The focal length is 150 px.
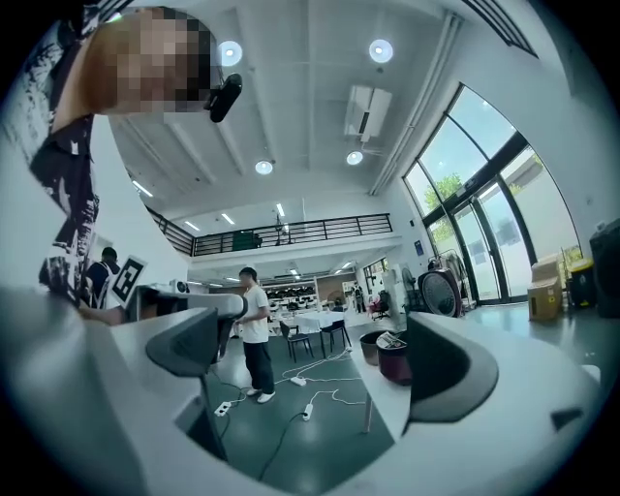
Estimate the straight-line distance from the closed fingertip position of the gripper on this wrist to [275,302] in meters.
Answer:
4.680

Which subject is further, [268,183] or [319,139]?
[268,183]

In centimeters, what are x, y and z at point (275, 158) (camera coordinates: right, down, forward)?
(-119.5, -314.1, 487.1)

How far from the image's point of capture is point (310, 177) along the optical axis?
5630 millimetres

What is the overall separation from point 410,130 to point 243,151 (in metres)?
5.270

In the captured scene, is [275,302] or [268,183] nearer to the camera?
[275,302]

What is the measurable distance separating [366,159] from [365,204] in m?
1.804

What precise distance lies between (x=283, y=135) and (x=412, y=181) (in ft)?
14.814

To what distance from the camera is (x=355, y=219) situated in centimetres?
524.1

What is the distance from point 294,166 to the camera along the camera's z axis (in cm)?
540.4

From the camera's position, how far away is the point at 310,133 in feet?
12.827

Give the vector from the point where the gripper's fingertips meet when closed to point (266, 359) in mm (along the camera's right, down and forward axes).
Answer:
(-445, 1229, 1217)

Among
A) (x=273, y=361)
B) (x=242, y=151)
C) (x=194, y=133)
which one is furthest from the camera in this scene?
(x=242, y=151)

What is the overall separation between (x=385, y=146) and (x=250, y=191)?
5310 millimetres

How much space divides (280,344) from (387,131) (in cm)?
692.2

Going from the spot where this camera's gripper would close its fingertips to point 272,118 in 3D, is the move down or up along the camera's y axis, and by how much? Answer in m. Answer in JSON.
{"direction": "up", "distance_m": 3.782}

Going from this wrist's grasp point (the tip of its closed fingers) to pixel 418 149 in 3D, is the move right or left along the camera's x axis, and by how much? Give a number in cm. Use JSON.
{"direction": "right", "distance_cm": 322.1}

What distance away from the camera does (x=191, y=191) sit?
549.5 cm

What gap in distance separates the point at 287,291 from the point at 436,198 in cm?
515.2

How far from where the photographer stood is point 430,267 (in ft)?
10.629

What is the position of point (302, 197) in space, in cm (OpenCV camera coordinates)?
(-20.6, -179.8, 549.3)

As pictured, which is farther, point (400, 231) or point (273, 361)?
point (400, 231)

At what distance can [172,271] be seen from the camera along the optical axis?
2.255m

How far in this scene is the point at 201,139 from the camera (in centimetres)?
346.6

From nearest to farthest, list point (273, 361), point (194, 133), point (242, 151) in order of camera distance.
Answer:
point (273, 361), point (194, 133), point (242, 151)

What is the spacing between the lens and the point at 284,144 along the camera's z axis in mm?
4459

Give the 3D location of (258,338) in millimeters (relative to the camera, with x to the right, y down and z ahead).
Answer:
(-537, 1025, 1364)
